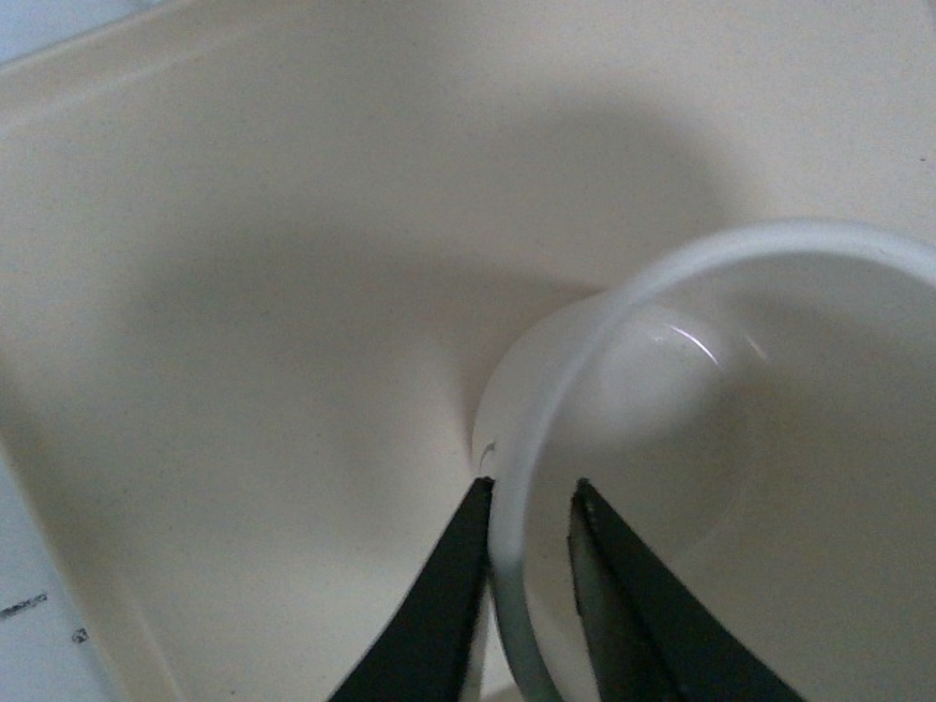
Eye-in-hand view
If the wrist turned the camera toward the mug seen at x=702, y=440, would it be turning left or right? right
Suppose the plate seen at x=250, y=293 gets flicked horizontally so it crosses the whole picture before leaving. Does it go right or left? right
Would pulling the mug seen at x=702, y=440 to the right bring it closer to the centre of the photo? no
